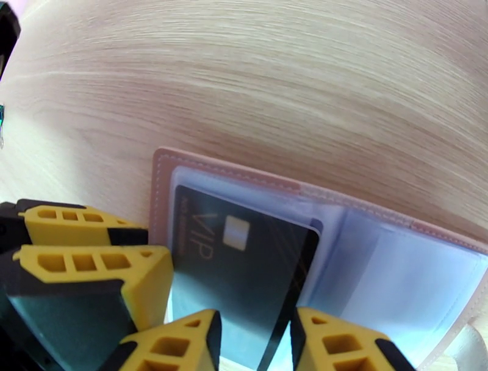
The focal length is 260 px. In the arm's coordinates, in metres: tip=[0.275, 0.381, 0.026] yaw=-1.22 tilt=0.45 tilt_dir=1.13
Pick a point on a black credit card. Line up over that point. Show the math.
Black credit card: at (238, 263)
Going straight down, the gripper lands at: (261, 312)
Gap right in the picture: about -0.009 m
Gap up in the picture: about 0.022 m
Picture right, in the arm's axes = (cos(yaw), sin(yaw)) = (cos(-1.22), sin(-1.22)) = (0.344, -0.939)
Picture up, in the arm's axes = (-sin(yaw), cos(yaw)) = (0.939, 0.344)
Move = gap right * picture right + gap up * picture up = -0.009 * (0.344, -0.939) + 0.022 * (0.939, 0.344) = (0.018, 0.016) m
New position = tip + move = (0.275, 0.381) + (0.018, 0.016) = (0.293, 0.397) m
Distance to move = sqrt(0.018^2 + 0.016^2) = 0.024 m
Lined up before the move (within 0.02 m)? 0.024 >= 0.02, so no
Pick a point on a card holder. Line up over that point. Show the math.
Card holder: at (256, 177)
Going straight down, the gripper lands at: (261, 312)
Gap right in the picture: about -0.004 m
Gap up in the picture: about 0.054 m
Picture right, in the arm's axes = (cos(yaw), sin(yaw)) = (cos(-1.22), sin(-1.22)) = (0.344, -0.939)
Picture up, in the arm's axes = (-sin(yaw), cos(yaw)) = (0.939, 0.344)
Move = gap right * picture right + gap up * picture up = -0.004 * (0.344, -0.939) + 0.054 * (0.939, 0.344) = (0.049, 0.022) m
New position = tip + move = (0.275, 0.381) + (0.049, 0.022) = (0.324, 0.403) m
Distance to move = sqrt(0.049^2 + 0.022^2) = 0.054 m
Lined up before the move (within 0.02 m)? 0.054 >= 0.02, so no
